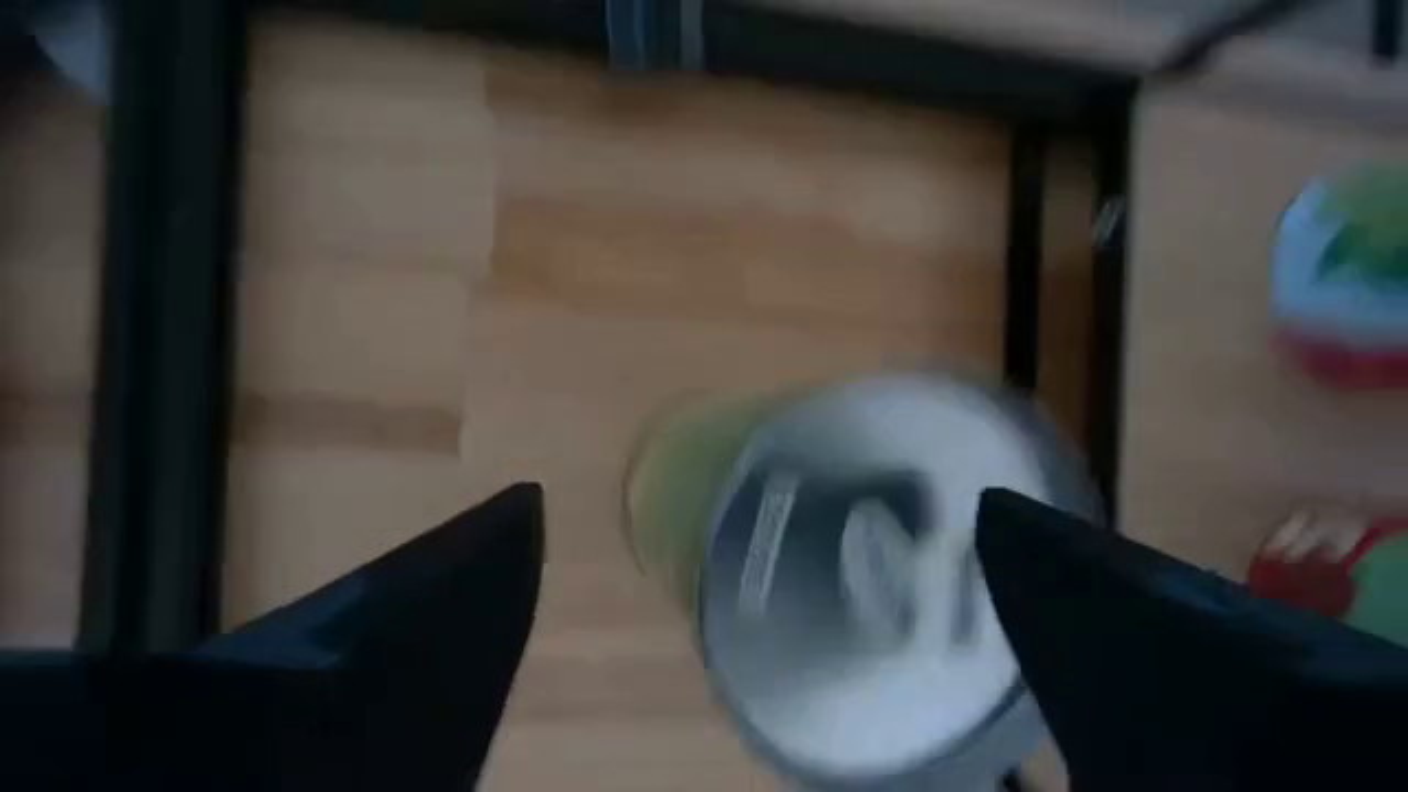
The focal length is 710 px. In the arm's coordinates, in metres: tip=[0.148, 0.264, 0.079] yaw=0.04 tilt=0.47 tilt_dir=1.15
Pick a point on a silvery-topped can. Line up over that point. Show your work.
Silvery-topped can: pixel (804, 491)
Going straight down, the gripper lands at: (772, 525)
Error right in the picture ~ 0.004 m
Error up in the picture ~ 0.005 m
Picture right, in the arm's axes = (cos(yaw), sin(yaw)) = (cos(0.04), sin(0.04)) = (0.999, 0.040)
Picture up, in the arm's axes = (-sin(yaw), cos(yaw)) = (-0.040, 0.999)
Move = error right * picture right + error up * picture up = 0.004 * (0.999, 0.040) + 0.005 * (-0.040, 0.999) = (0.004, 0.005) m
Target = tip + move = (0.148, 0.264) + (0.004, 0.005) = (0.152, 0.269) m
Length of the move = sqrt(0.004**2 + 0.005**2) = 0.006 m
Lined up to begin with (within 0.02 m)? 0.006 < 0.02, so yes
